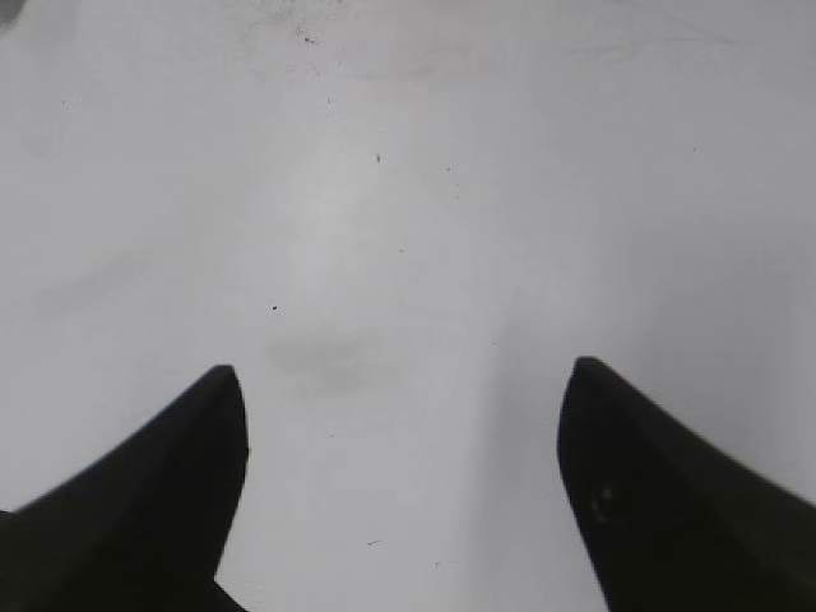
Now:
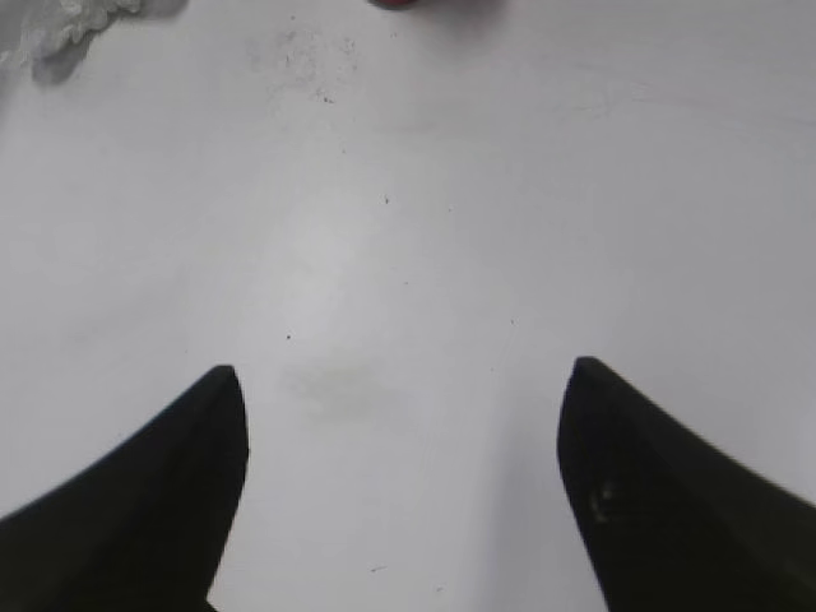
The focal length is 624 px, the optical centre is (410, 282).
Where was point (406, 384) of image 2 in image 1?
[399, 358]
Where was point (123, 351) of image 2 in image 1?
[101, 320]
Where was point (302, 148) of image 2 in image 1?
[283, 98]
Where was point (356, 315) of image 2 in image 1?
[346, 285]
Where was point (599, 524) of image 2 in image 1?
on the gripper
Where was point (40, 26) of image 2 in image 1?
out of view
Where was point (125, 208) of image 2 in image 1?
[93, 165]
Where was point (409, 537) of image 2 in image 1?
[403, 511]
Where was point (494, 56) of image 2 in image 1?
out of view
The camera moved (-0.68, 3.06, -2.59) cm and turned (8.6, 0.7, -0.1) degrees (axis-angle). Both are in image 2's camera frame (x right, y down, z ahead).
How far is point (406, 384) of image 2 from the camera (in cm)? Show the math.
Same point in image 1: (399, 358)
Lens distortion: small
Corrected for the turn = (399, 358) rotated by (-8.6, -0.7, 0.1) degrees = (391, 456)
Parallax in y = 456 - 384 = 72 px
Pixels from centre = 456 - 282 = 174 px
Depth = (focal length * move down - pixels from centre * move ahead) / parallax = (624 * 3.06 - 174 * (-2.59)) / 72 = (1909.44 - (-450.66)) / 72 = 2360.1 / 72 = 32.8 cm
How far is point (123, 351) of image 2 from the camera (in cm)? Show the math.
Same point in image 1: (101, 320)
Lens distortion: small
Corrected for the turn = (101, 320) rotated by (-8.6, -0.7, 0.1) degrees = (85, 416)
Parallax in y = 416 - 351 = 65 px
Pixels from centre = 416 - 282 = 134 px
Depth = (focal length * move down - pixels from centre * move ahead) / parallax = (624 * 3.06 - 134 * (-2.59)) / 65 = (1909.44 - (-347.06)) / 65 = 2256.5 / 65 = 34.7 cm
